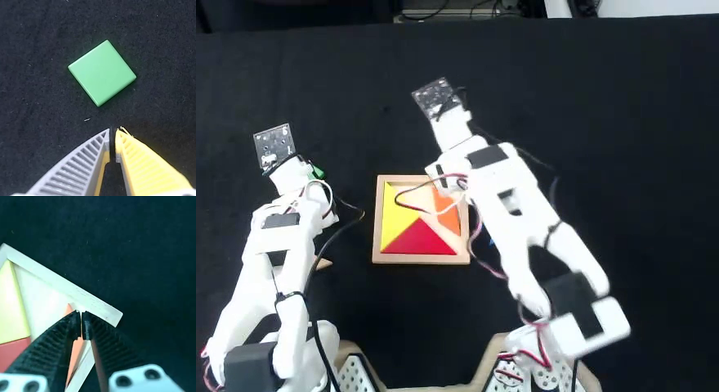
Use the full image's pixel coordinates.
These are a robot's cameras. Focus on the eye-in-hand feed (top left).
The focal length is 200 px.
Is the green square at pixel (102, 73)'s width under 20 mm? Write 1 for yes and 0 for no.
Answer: 0
